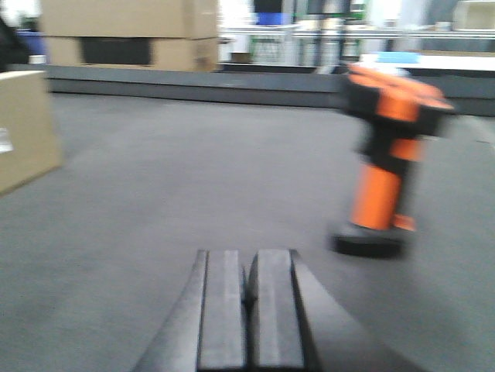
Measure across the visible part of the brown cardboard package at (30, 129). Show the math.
Physical size ≈ 16.2 cm
Endpoints: (30, 71), (30, 180)
Apparent size = 180 - 71 = 109 px
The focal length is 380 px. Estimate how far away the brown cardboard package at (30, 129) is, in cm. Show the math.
Distance from the camera = focal length · physical size / apparent size = 380 · 16.2 / 109 = 56.5 cm
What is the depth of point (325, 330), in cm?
7.9
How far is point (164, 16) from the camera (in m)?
1.055
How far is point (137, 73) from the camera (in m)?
1.109
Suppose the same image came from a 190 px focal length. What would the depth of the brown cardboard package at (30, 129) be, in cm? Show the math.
Distance from the camera = focal length · physical size / apparent size = 190 · 16.2 / 109 = 28.2 cm
